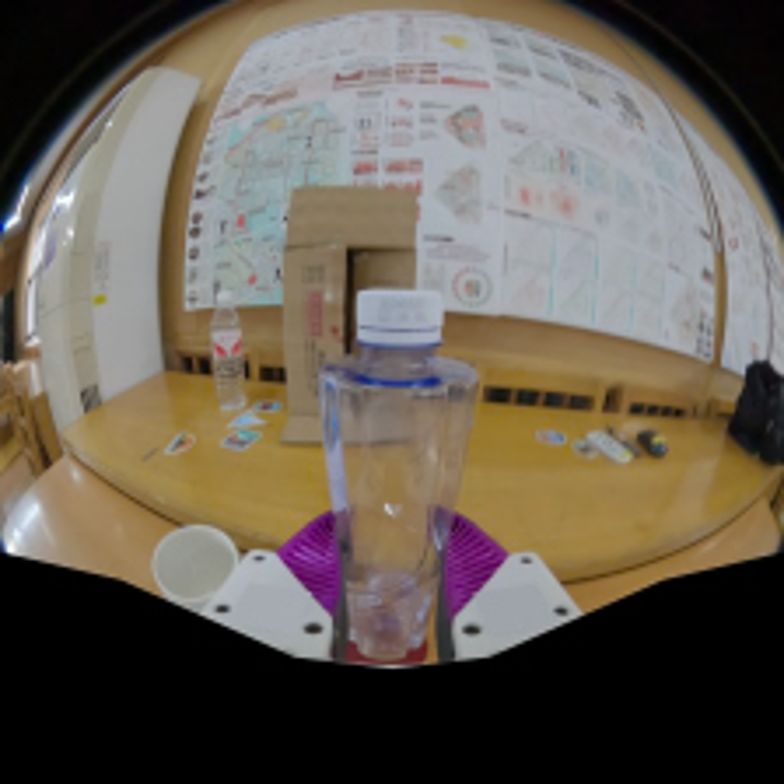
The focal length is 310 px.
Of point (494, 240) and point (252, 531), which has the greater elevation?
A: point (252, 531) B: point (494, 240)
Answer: B: point (494, 240)
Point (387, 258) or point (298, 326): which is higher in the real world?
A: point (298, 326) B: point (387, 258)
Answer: B: point (387, 258)
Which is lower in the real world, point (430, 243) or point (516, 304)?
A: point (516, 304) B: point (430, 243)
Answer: A: point (516, 304)
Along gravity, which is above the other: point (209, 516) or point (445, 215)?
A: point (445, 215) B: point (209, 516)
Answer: A: point (445, 215)
